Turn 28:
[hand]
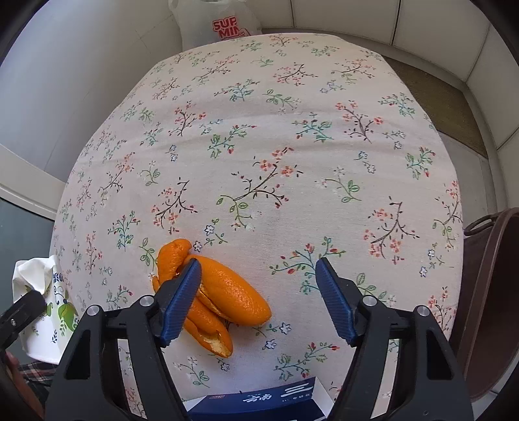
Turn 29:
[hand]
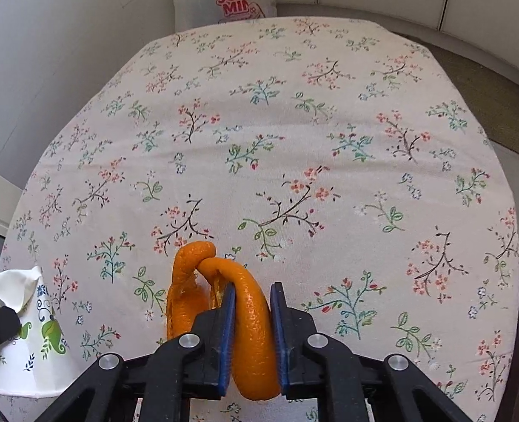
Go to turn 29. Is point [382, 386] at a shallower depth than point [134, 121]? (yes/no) Yes.
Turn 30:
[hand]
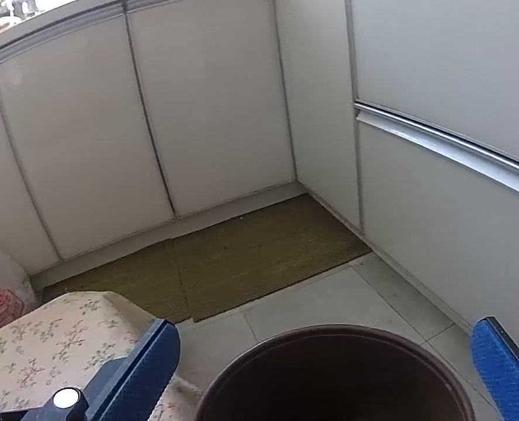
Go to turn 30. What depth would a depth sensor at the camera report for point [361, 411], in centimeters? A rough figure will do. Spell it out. Forty-one centimetres.
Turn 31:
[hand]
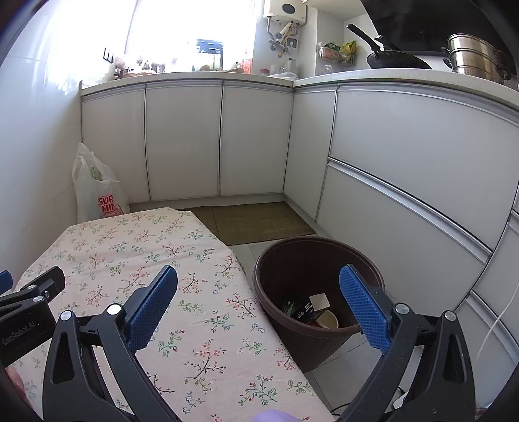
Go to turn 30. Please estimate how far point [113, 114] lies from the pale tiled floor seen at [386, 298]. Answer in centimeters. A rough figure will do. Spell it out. Eighty-three centimetres.
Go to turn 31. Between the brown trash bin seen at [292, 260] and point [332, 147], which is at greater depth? Point [332, 147].
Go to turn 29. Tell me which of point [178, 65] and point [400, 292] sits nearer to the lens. Point [400, 292].
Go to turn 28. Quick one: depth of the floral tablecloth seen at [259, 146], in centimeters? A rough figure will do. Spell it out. Eighteen centimetres.
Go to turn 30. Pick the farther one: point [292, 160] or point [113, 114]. Point [292, 160].
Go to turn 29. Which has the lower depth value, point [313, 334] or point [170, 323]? Point [313, 334].
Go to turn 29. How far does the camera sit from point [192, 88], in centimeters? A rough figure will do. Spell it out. Twenty-seven centimetres.
